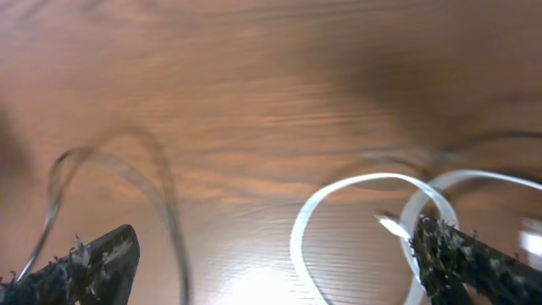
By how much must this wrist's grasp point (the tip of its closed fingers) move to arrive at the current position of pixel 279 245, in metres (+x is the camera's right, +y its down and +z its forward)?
(0.011, 0.058, 0.176)

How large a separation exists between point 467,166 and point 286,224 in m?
0.172

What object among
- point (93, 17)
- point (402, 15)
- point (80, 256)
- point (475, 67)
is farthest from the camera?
point (93, 17)

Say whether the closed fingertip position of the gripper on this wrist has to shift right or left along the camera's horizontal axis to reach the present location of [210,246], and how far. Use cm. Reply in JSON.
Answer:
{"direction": "left", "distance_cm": 6.0}

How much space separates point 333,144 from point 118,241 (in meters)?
0.219

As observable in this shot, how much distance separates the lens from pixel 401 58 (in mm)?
267

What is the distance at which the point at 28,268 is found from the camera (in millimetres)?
338

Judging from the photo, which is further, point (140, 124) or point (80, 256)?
point (140, 124)

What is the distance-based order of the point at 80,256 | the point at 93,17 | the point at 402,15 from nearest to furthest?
the point at 80,256
the point at 402,15
the point at 93,17

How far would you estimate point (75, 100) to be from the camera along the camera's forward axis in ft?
1.169

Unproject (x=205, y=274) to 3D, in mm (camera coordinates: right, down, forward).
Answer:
(-65, 128, 284)

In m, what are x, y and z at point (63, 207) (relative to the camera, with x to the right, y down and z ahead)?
(-0.255, 0.070, 0.338)

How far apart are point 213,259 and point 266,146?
13.0 cm

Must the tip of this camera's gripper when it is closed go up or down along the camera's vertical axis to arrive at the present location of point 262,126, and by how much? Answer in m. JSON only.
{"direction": "up", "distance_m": 0.061}

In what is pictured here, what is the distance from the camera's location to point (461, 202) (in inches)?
9.36

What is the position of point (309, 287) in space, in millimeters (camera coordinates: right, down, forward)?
(39, 129, 258)

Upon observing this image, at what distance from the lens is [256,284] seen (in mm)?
270

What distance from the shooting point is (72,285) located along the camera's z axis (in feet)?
0.221

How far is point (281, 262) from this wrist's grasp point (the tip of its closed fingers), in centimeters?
18.8

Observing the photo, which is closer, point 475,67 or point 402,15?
point 475,67

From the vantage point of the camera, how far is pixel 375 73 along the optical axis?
27.1cm

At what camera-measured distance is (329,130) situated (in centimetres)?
27.4

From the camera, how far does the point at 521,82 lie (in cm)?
24.0

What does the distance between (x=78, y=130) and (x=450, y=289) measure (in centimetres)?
40.7

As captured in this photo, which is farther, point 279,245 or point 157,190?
point 157,190

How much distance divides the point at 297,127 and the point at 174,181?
0.149 metres

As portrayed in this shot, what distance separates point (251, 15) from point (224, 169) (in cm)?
17.7
